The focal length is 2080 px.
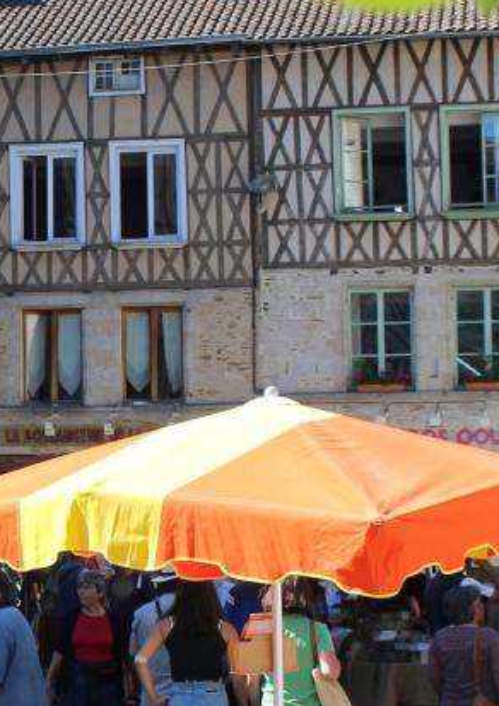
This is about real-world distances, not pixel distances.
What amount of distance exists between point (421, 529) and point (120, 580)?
11051mm

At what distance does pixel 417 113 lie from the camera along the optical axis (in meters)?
32.0

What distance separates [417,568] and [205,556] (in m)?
0.69

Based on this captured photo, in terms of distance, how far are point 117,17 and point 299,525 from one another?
27.4m

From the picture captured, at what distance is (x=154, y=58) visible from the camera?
3258 cm

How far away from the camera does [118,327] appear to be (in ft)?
105

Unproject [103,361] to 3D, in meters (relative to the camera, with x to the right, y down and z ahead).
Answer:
(-2.23, 0.13, 31.80)

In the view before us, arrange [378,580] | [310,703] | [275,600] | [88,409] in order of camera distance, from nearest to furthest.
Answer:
[378,580] → [275,600] → [310,703] → [88,409]

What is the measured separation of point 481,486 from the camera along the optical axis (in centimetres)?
702

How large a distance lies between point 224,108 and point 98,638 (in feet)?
62.6

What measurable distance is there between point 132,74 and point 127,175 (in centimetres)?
161

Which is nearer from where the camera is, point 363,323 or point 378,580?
point 378,580

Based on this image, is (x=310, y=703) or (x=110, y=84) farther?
(x=110, y=84)

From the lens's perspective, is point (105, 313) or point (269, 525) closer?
point (269, 525)

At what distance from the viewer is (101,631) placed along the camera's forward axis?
46.0 ft

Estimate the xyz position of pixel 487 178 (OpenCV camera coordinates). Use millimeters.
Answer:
(3620, -2648, 31940)

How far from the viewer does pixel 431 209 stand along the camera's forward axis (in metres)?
31.9

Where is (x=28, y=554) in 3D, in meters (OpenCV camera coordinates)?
(-0.79, 0.72, 7.41)

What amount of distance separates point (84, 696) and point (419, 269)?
61.1 feet

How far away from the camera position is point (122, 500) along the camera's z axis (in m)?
7.14

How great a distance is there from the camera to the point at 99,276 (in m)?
32.1

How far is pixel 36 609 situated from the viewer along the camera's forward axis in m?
22.8

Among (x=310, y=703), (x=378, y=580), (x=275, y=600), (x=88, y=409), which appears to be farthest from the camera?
(x=88, y=409)
